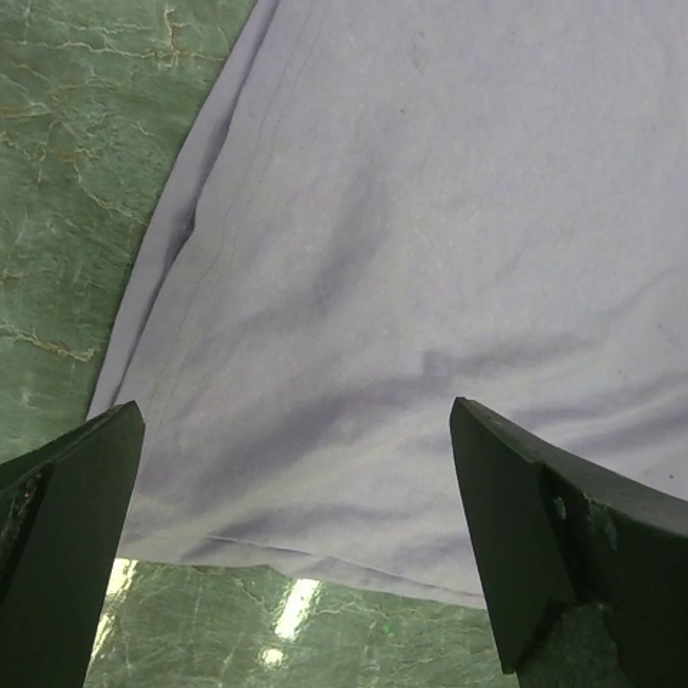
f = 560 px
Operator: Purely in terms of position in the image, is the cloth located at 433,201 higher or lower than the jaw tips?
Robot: higher
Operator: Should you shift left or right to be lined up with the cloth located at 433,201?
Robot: right
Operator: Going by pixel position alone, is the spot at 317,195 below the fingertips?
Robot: no
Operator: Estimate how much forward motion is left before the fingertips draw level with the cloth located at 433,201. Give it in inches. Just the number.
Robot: 5.7
